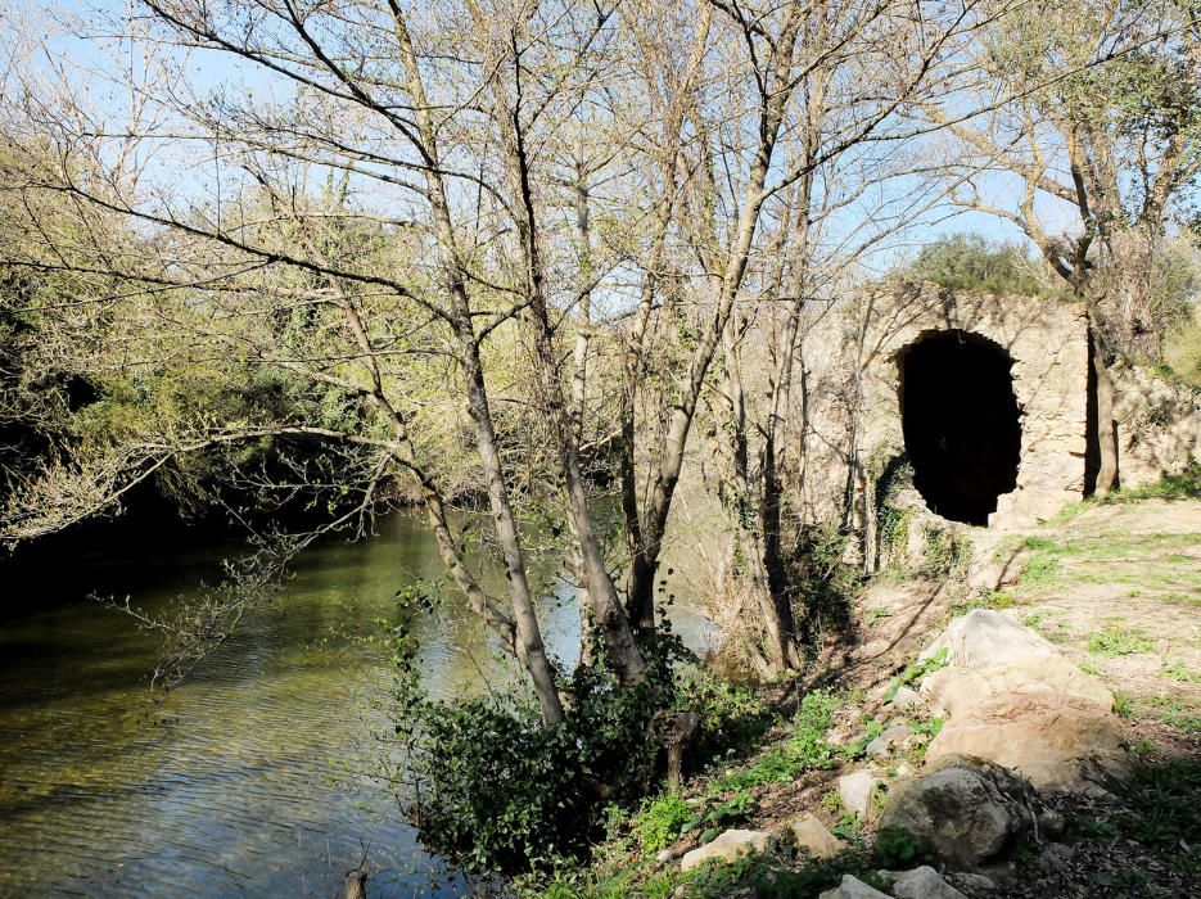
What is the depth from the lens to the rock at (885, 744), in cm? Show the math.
Edge pixels: (866, 753), (909, 731)
True span across the line of sight ≈ 32.2 cm
Span in pixels = √((909 - 866)² + (753 - 731)²) = 48 px
Focal length ≈ 830 px
Distance = focal length × true span / span in pixels = 830 × 32.2 / 48 = 556.8 cm
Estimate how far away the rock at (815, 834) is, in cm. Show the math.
Edge pixels: (797, 821), (833, 857)
True span across the line of sight ≈ 26.3 cm
Span in pixels = √((833 - 797)² + (857 - 821)²) = 51 px
Distance = focal length × true span / span in pixels = 830 × 26.3 / 51 = 428.0 cm
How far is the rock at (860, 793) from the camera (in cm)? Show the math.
Edge pixels: (837, 783), (883, 783)
True span across the line of sight ≈ 26.4 cm
Span in pixels = 883 - 837 = 46 px
Distance = focal length × true span / span in pixels = 830 × 26.4 / 46 = 476.3 cm
